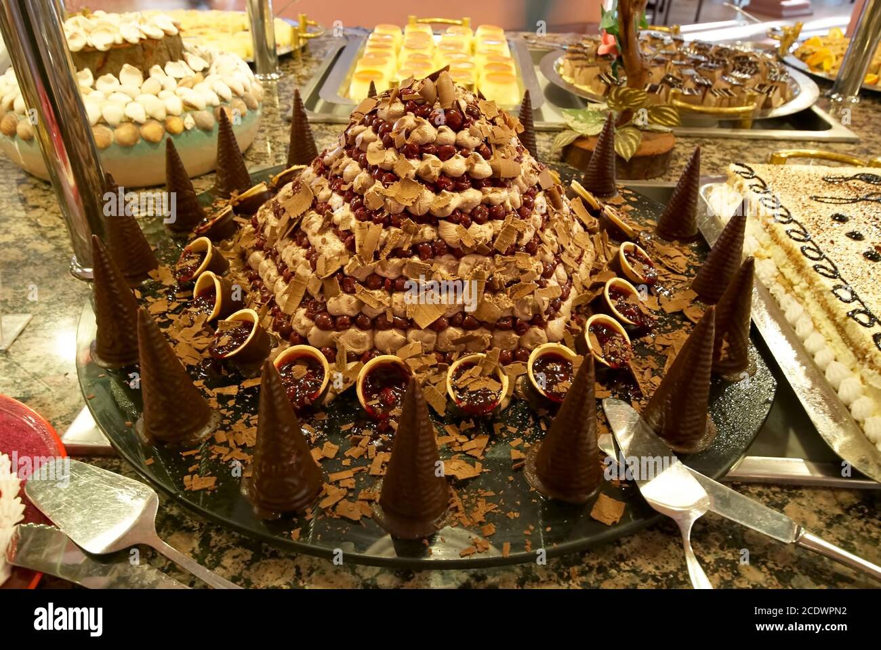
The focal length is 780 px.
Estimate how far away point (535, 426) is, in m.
0.658
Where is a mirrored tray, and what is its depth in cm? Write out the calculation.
Pixel: (489, 485)
Edges: (119, 453), (722, 474)
Size in the image = sqrt((722 - 119)^2 + (474 - 453)^2) = 603 px
Physical size: about 46.2 cm
Depth = focal length * physical size / size in the image = 780 * 46.2 / 603 = 59.8 cm
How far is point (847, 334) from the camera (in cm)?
72.5
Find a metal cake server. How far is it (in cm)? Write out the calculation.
Pixel: (106, 512)
Edges: (37, 474), (238, 586)
Size in the image = sqrt((238 - 37)^2 + (586 - 474)^2) = 230 px
Physical size: about 16.8 cm
Depth = focal length * physical size / size in the image = 780 * 16.8 / 230 = 57.0 cm
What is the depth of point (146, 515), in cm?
56.5
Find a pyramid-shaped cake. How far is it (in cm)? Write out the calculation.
Pixel: (423, 227)
Edges: (238, 235), (585, 230)
Size in the image = sqrt((585 - 238)^2 + (235 - 230)^2) = 347 px
Physical size: about 31.6 cm
Depth = focal length * physical size / size in the image = 780 * 31.6 / 347 = 71.0 cm
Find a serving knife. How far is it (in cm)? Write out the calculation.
Pixel: (78, 562)
Edges: (9, 542), (188, 588)
Size in the image = sqrt((188 - 9)^2 + (588 - 542)^2) = 185 px
Physical size: about 12.7 cm
Depth = focal length * physical size / size in the image = 780 * 12.7 / 185 = 53.5 cm
